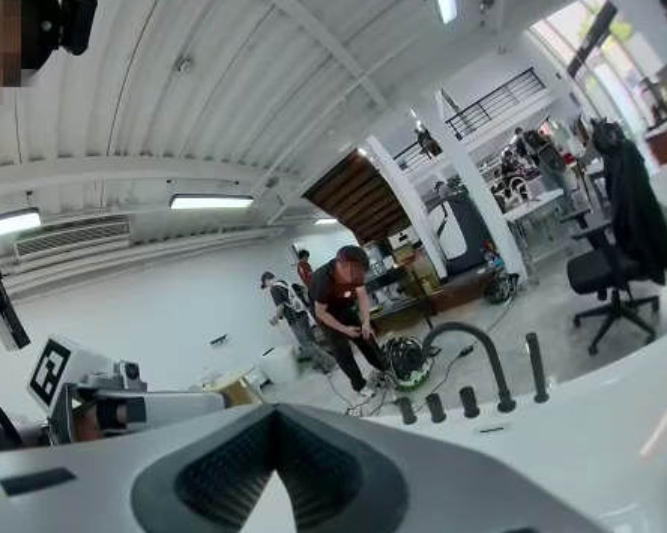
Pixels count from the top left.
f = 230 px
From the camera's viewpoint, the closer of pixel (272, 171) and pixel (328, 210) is pixel (272, 171).
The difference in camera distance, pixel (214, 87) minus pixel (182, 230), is -1.46 m.
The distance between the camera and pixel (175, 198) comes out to 1.81 m.
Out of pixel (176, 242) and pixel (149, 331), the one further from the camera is pixel (176, 242).
